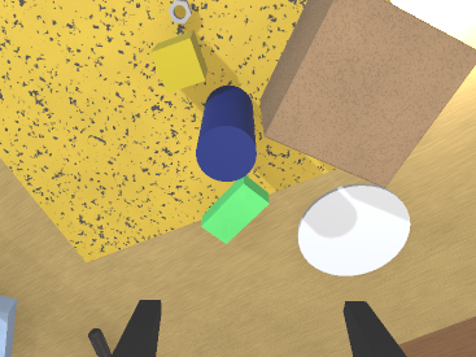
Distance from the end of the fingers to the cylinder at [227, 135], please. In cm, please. 13.0 centimetres
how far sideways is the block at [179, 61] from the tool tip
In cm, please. Left by 3.9 centimetres
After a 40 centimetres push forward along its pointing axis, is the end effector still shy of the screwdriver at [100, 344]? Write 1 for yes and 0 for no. 0
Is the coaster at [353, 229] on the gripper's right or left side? Right
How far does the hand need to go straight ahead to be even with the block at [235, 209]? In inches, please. 7.6 inches
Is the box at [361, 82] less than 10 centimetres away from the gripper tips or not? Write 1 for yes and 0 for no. 0
